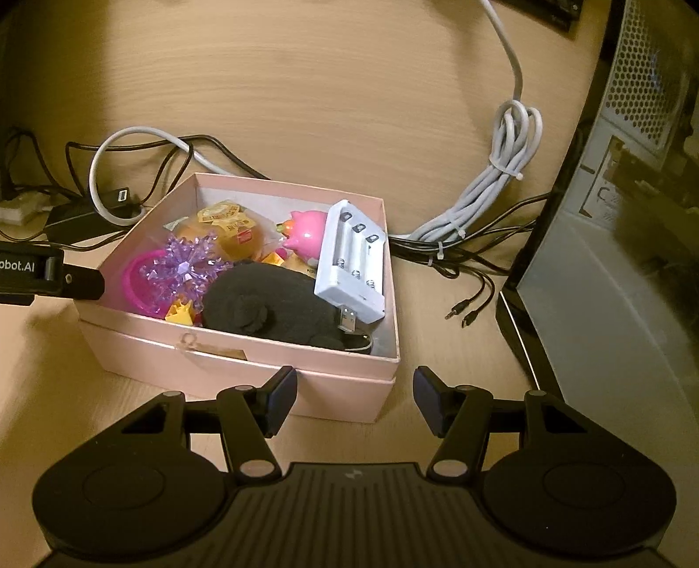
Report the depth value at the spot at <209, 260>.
19.9 cm.
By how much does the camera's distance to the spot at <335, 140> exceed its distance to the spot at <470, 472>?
24.8 cm.
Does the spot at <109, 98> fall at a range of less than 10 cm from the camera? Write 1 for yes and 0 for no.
0
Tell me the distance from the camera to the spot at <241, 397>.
8.7 cm.
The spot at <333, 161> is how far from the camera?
31.4 cm.
